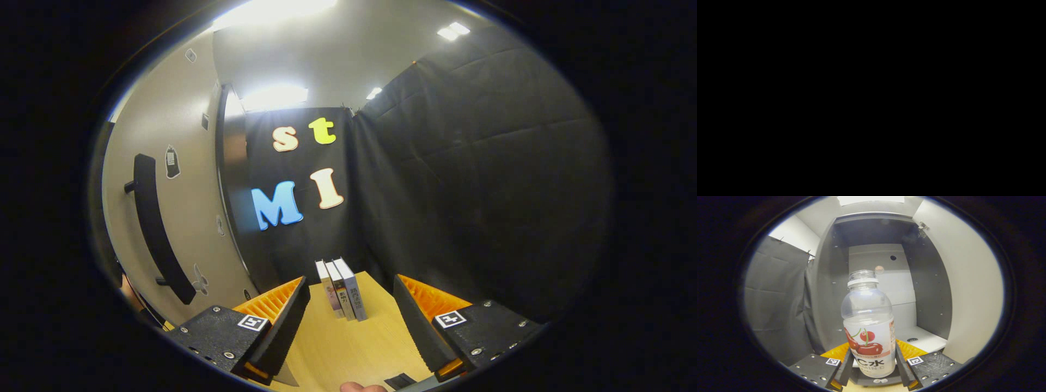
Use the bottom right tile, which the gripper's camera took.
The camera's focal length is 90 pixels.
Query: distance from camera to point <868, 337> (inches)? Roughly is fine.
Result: 3 inches
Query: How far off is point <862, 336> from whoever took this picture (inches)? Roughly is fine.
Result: 3 inches
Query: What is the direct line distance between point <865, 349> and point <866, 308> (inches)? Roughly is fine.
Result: 2 inches
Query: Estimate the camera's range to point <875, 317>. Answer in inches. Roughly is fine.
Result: 4 inches
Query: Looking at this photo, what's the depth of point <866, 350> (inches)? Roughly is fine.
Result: 3 inches
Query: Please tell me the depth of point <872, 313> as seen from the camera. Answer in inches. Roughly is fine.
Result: 4 inches
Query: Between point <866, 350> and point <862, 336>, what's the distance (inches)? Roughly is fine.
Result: 1 inch
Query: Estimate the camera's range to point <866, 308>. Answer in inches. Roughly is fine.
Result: 4 inches
